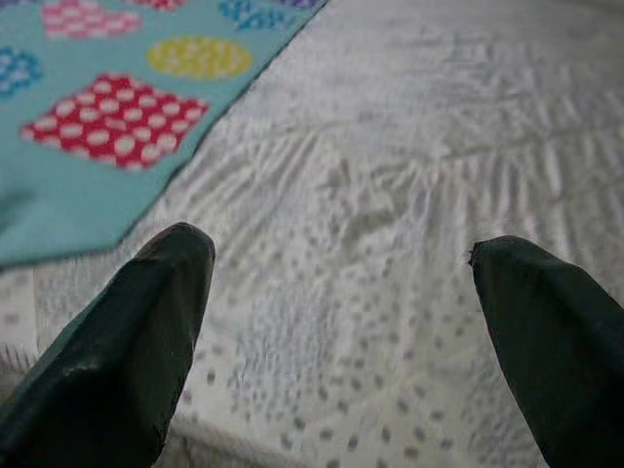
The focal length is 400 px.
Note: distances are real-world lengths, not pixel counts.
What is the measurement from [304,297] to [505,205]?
0.25 metres

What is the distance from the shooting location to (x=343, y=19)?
70.9 cm

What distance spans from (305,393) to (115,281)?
204 millimetres

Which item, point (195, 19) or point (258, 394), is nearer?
point (258, 394)

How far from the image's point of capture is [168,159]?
0.37m

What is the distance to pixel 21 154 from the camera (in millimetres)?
344

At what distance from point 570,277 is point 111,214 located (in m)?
0.32

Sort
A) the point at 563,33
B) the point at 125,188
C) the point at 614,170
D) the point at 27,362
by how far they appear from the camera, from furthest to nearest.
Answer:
1. the point at 563,33
2. the point at 614,170
3. the point at 125,188
4. the point at 27,362

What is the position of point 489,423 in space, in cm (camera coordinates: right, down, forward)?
(11.4, 12.1, 25.0)

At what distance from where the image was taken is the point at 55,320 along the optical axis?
25.5 cm

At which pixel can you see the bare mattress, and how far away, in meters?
[389, 196], 0.391 meters

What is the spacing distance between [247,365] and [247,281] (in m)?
0.07

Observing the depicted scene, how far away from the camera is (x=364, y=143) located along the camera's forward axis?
449 millimetres

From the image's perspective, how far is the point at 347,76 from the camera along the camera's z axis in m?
0.56

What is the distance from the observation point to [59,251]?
0.29m

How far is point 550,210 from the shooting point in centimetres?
41.3

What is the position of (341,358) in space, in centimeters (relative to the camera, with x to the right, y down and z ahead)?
(2.1, 8.5, 26.6)

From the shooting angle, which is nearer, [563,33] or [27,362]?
[27,362]
